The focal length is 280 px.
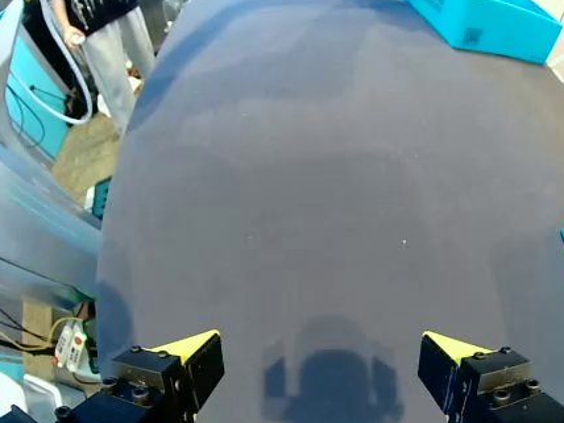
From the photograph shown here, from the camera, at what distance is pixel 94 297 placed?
0.665m

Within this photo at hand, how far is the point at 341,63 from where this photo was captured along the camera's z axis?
417 millimetres

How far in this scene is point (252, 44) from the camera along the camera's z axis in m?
0.492

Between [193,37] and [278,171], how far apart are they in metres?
0.503

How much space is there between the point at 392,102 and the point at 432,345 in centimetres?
36.3

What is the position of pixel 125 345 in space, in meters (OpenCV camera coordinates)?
(-0.201, 0.158, 0.275)

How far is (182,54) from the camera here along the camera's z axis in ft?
1.745

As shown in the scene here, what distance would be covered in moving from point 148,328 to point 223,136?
271 millimetres

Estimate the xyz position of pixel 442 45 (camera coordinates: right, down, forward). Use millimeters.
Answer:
(306, -350, 421)

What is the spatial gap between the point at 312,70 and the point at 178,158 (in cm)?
25.4

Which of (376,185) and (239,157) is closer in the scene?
(376,185)

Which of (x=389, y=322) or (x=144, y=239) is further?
(x=144, y=239)

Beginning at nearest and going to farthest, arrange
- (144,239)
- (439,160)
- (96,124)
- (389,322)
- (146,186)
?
(389,322), (439,160), (144,239), (146,186), (96,124)

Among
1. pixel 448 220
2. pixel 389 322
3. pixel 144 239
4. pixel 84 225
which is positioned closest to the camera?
pixel 389 322

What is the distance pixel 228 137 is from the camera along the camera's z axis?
0.378 meters

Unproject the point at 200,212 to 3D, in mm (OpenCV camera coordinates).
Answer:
(-100, 0, 332)

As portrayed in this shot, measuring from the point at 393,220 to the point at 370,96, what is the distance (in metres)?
0.201

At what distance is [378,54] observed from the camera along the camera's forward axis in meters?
0.419

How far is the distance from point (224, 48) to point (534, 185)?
610mm

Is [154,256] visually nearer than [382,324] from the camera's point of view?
No

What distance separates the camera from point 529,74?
1.201 ft

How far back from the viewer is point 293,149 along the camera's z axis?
34.8 cm

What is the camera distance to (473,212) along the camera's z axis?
0.884 ft
